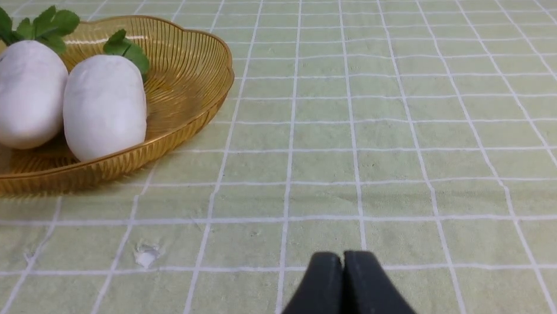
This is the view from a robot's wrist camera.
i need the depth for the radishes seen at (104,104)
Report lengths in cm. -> 37.6 centimetres
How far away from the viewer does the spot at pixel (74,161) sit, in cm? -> 40.2 centimetres
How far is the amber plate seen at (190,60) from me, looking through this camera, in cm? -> 49.0 centimetres
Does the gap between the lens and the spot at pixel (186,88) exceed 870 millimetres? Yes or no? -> no
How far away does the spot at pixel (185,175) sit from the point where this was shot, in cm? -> 39.0 centimetres
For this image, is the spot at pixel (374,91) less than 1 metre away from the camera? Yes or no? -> yes
